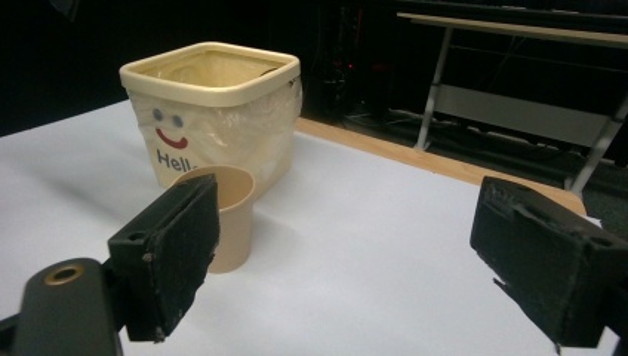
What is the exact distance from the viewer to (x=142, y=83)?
1.055 feet

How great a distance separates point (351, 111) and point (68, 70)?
5.600 feet

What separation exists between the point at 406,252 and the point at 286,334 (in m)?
0.151

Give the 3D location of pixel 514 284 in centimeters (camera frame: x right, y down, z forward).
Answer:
(4.9, 2.6, 7.7)

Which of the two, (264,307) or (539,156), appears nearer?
(264,307)

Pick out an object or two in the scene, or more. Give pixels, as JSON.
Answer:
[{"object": "cup", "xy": [225, 215]}, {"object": "clear plastic liner", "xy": [245, 134]}]

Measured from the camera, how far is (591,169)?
58.17 inches

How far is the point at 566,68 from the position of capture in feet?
5.537

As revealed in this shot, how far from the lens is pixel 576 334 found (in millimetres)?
64

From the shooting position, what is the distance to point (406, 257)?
33.1cm

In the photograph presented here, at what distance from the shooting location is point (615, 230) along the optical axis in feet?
4.470

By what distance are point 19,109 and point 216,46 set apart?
2.320 ft

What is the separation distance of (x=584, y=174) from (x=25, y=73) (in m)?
2.121

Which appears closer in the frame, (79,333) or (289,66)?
(79,333)

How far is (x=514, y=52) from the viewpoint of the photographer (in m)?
1.726

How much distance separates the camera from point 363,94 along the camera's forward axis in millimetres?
2215

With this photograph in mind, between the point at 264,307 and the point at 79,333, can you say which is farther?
the point at 264,307

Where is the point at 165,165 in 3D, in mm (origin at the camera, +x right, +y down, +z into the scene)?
(-176, -14, 381)
